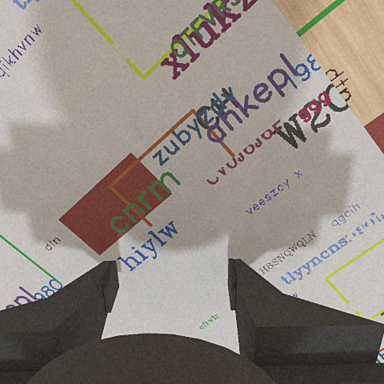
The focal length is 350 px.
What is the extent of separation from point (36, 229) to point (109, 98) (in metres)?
0.056

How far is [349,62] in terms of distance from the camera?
0.103m

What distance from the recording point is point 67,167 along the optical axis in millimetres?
119

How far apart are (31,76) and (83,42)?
0.064 ft

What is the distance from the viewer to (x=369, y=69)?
4.08 inches

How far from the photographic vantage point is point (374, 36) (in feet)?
0.329

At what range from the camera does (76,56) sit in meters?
0.106

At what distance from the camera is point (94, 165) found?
11.9cm

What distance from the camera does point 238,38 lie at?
102 mm

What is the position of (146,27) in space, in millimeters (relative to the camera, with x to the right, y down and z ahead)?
(-13, -48, 102)

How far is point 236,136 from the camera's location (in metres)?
0.113

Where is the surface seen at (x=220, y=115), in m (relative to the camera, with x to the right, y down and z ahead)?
(0.009, -0.025, 0.111)

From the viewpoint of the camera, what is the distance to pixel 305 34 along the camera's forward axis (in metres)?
0.101

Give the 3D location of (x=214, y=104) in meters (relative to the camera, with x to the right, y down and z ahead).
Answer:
(0.007, -0.028, 0.109)

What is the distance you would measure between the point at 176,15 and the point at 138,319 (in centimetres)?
11.2
